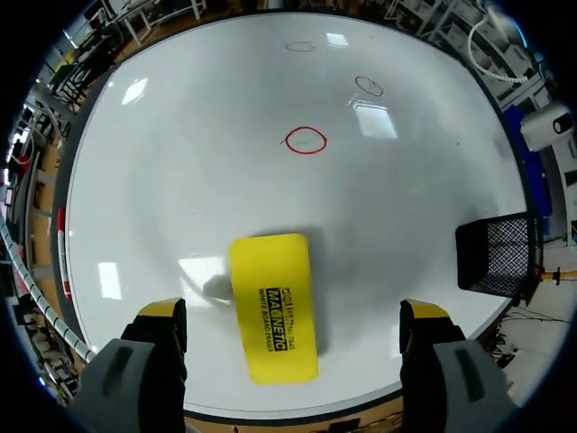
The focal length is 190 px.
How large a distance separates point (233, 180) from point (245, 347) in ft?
0.404

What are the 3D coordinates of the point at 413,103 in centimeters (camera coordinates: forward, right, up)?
(16.7, 14.9, 14.6)

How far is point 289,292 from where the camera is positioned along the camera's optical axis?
10.9cm

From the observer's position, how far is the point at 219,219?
139 mm

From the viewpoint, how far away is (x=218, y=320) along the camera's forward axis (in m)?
0.129

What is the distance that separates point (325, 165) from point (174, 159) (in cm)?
13.5

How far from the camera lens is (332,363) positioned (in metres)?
0.128

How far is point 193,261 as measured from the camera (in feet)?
0.438

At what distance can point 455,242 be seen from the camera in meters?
0.147

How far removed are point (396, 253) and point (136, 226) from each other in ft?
0.769

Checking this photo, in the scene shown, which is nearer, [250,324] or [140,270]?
[250,324]

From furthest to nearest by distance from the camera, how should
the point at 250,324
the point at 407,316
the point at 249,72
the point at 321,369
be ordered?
the point at 249,72 > the point at 321,369 > the point at 250,324 > the point at 407,316

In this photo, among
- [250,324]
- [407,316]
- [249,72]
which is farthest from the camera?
[249,72]

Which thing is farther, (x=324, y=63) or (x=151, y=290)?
(x=324, y=63)

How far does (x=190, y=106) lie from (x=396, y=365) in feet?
1.109

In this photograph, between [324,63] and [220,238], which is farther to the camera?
[324,63]

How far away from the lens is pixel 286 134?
0.150 metres

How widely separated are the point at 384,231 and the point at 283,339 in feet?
0.370

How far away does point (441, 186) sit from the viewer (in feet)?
0.505

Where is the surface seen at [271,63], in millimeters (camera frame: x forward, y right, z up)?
(162, -25, 180)

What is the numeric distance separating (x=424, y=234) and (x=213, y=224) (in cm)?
18.4

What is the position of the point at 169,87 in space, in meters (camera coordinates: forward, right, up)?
(0.153, -0.152, 0.165)

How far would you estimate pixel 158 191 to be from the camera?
0.453 ft
